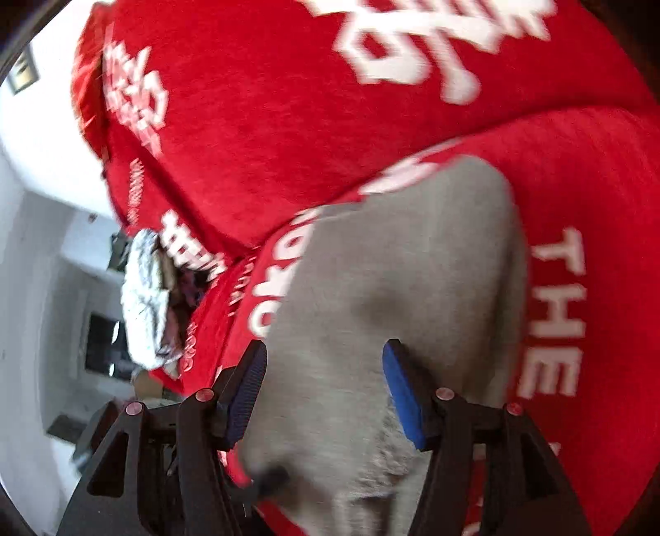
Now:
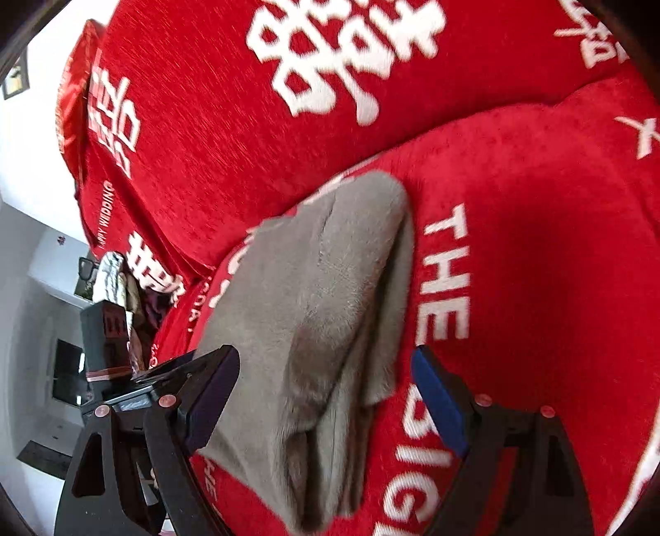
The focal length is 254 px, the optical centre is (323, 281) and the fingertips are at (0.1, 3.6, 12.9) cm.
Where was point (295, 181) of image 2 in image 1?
[363, 161]
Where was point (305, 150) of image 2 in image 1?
[380, 126]
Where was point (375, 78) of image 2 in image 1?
[476, 50]
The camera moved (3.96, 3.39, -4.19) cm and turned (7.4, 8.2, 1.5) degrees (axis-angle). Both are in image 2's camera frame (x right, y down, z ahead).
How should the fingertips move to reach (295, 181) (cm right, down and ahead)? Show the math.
In image 1: (363, 161)
Lens distortion: too large to triangulate
Depth ~ 31.9 cm
Right of the camera ~ -3.8 cm
Down from the camera ~ -13.4 cm
From the fingertips = (right, down, depth) - fingertips = (-3.8, -13.4, 31.9) - (0.1, 3.6, 12.9) = (-3.9, -17.0, 19.0) cm
Between the fingers? no
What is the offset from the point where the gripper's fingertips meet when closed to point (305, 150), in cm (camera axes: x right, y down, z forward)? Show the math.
In image 1: (380, 126)
Lens distortion: too large to triangulate
Depth ~ 26.6 cm
Right of the camera ~ -2.1 cm
Down from the camera ~ -15.2 cm
From the fingertips = (right, down, depth) - fingertips = (-2.1, -15.2, 26.6) - (0.1, 3.6, 12.9) = (-2.2, -18.8, 13.7) cm
Between the fingers? no
